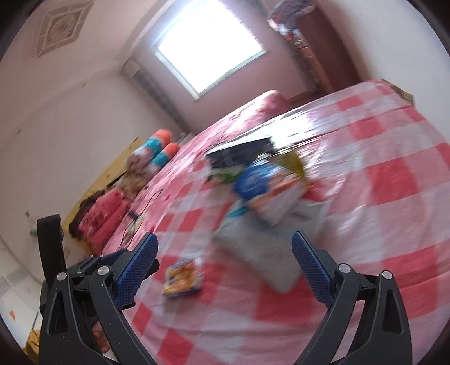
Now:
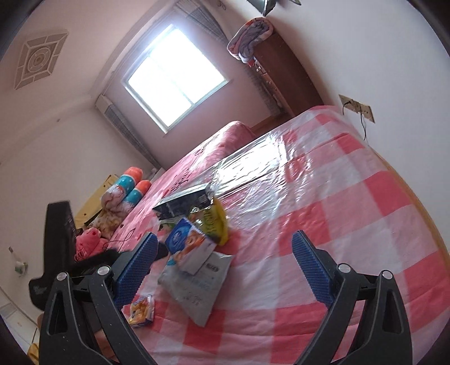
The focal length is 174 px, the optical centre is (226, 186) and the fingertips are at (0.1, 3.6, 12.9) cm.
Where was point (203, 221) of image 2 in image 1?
[283, 165]
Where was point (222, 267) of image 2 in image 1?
[314, 216]
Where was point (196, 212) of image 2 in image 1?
[268, 157]
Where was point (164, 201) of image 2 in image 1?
[221, 148]
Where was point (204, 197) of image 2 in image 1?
[270, 146]
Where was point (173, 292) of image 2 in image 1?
[241, 250]
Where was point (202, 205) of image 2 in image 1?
[271, 153]
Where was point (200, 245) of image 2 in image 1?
[290, 188]
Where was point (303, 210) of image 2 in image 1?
[388, 163]
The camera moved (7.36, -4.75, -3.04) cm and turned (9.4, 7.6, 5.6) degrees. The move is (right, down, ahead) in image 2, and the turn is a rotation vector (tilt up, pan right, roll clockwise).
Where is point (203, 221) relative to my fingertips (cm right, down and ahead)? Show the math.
In image 1: (283, 165)
Lens distortion: small
Corrected for the turn = (283, 165) rotated by (-9.4, -7.6, -5.6) degrees = (257, 190)
Disparity in x = 257 - 203 = 54 px
Pixels from centre = 257 - 226 = 31 px
Depth = (focal length * move right - pixels from centre * move ahead) / disparity = (174 * 7.36 - 31 * (-3.04)) / 54 = (1280.64 - (-94.24)) / 54 = 1374.88 / 54 = 25.5 cm
Right of the camera ~ -3.4 cm
Down from the camera ~ 5.3 cm
Offset = (right, down, depth) - fingertips = (-3.4, 5.3, 25.5) - (0.1, 3.6, 12.9) = (-3.5, 1.7, 12.6) cm
Between the fingers? no
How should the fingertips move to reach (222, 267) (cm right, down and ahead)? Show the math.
In image 1: (314, 216)
Lens distortion: too large to triangulate
Depth by eye ~ 18.6 cm
Right of the camera ~ -0.5 cm
Down from the camera ~ 9.5 cm
Offset = (right, down, depth) - fingertips = (-0.5, 9.5, 18.6) - (0.1, 3.6, 12.9) = (-0.6, 5.9, 5.7) cm
Between the fingers? no
